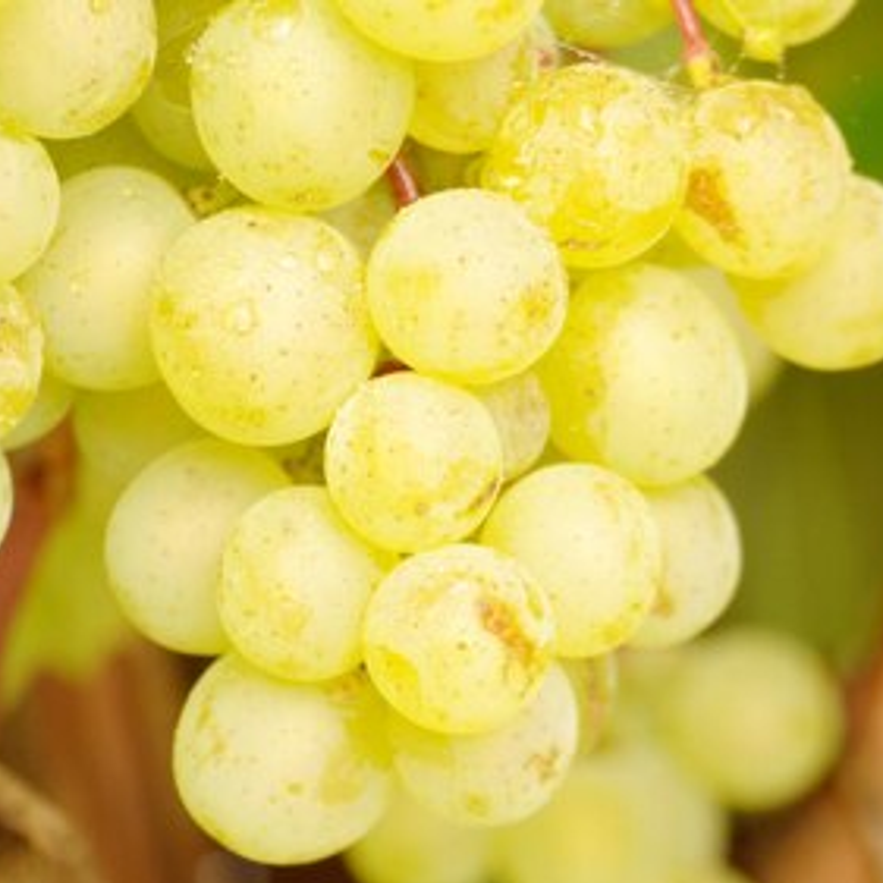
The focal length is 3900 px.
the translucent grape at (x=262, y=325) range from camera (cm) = 26.1
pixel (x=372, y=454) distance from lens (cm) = 26.3
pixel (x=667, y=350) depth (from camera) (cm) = 27.7
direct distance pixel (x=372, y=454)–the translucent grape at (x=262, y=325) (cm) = 1.1
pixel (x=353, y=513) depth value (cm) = 26.5
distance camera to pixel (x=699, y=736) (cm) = 36.4
